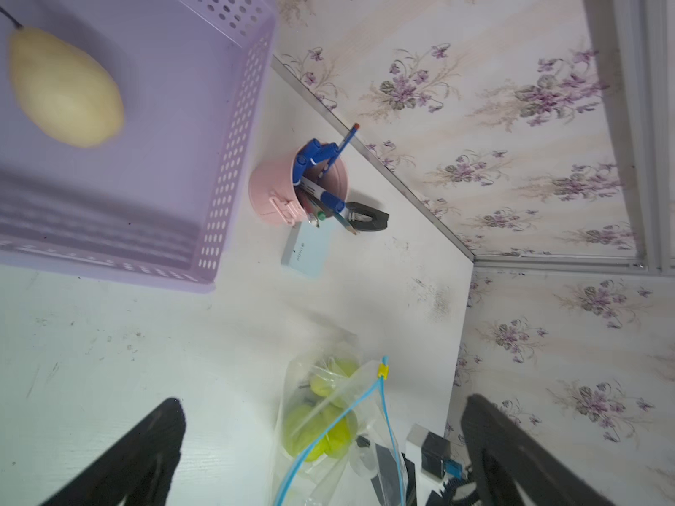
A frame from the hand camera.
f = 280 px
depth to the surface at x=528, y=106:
44.0 cm
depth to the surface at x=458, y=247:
87.5 cm
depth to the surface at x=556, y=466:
6.7 cm
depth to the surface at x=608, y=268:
75.2 cm
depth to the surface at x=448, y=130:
52.1 cm
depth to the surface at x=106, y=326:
30.0 cm
